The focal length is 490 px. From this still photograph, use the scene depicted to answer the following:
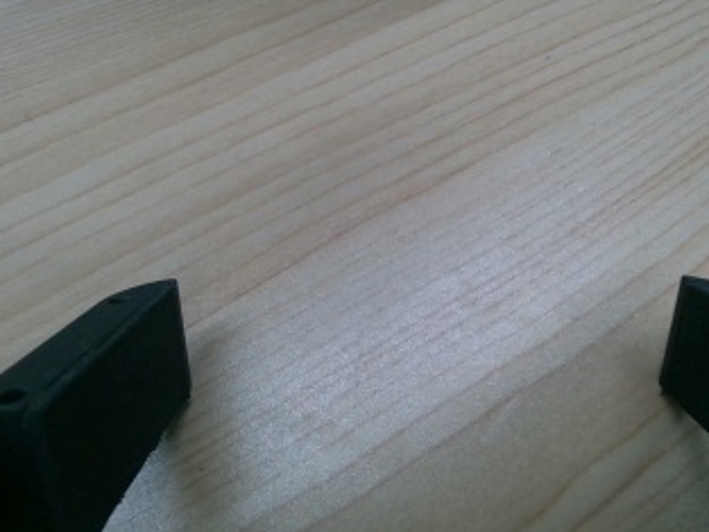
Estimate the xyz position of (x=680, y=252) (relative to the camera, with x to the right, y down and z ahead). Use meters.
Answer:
(0.087, -0.004, 0.127)

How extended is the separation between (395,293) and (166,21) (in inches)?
4.95

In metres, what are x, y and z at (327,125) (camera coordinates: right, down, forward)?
(-0.008, -0.041, 0.145)

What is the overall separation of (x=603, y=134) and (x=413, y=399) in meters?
0.099

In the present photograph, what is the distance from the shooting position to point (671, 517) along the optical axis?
0.328ft

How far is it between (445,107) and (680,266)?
0.079m

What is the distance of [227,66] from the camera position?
159 millimetres

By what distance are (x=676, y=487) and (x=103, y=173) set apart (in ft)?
0.529

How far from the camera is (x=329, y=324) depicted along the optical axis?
120 millimetres

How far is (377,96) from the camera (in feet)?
0.495

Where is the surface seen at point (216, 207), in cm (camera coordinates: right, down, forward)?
(-3.7, -1.6, 13.5)

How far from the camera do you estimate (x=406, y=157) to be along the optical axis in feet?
0.457

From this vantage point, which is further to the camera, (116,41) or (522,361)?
(116,41)

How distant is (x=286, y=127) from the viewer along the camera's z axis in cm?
14.3

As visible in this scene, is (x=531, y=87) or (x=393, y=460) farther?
(x=531, y=87)

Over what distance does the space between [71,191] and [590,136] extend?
149 millimetres

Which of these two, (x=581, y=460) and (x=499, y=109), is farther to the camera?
(x=499, y=109)

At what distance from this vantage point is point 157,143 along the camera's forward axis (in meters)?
0.142

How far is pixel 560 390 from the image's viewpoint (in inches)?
4.41

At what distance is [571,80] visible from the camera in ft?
0.502

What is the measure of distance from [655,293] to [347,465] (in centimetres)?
8.8
